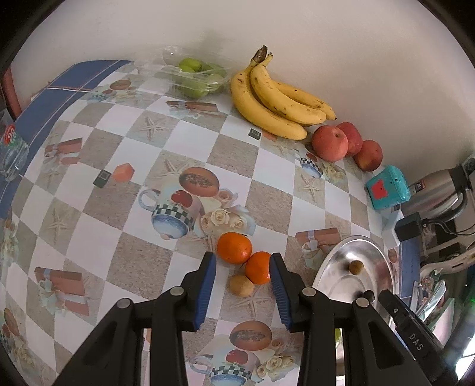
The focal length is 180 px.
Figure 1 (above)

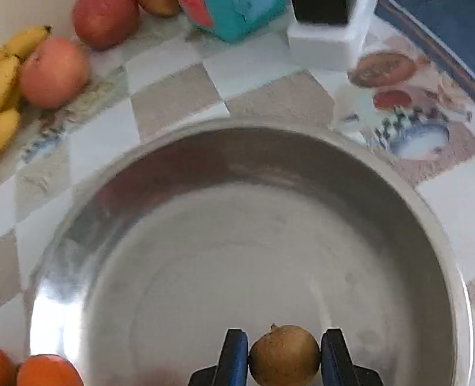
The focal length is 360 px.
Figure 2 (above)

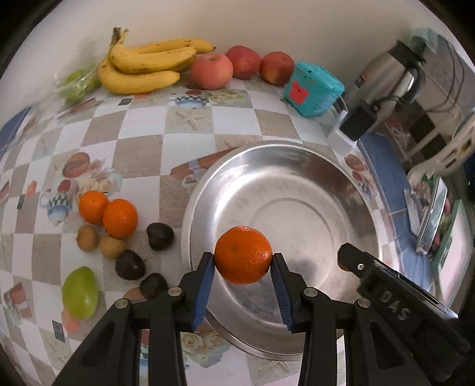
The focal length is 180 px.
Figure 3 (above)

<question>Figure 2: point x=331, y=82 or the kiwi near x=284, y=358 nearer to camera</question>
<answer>the kiwi near x=284, y=358</answer>
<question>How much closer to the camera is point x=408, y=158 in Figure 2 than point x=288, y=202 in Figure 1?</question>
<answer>6.1 cm</answer>
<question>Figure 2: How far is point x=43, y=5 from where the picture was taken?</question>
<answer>about 34.9 cm</answer>
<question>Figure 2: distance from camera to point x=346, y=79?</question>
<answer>about 23.5 cm</answer>
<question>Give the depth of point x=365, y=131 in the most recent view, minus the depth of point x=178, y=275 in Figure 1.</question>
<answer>5.3 cm</answer>
